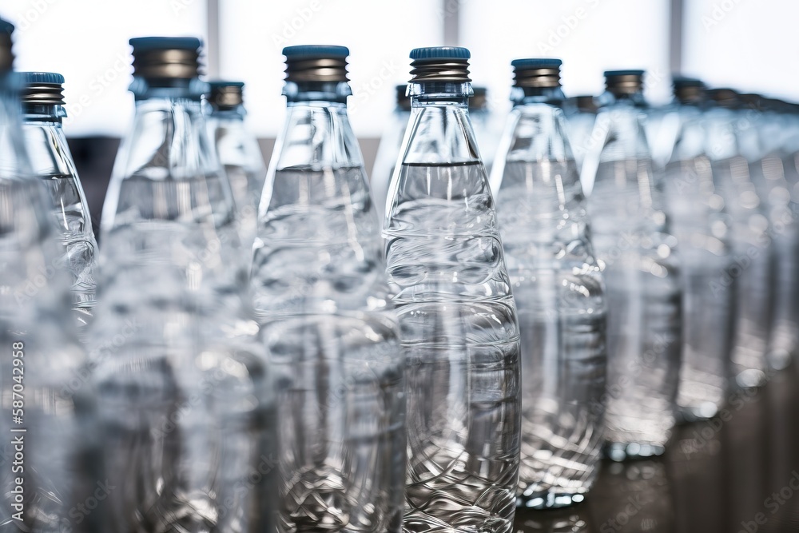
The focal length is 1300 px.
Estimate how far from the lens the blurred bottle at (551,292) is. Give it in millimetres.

Approx. 777 millimetres

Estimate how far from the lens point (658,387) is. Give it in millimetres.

Approx. 889 millimetres

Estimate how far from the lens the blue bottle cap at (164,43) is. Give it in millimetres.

Approx. 549 millimetres

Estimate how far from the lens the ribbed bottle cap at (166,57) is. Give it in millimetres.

Approx. 551 millimetres

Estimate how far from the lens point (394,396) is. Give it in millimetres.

Approx. 627 millimetres

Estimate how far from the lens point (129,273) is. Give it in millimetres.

Approx. 563 millimetres

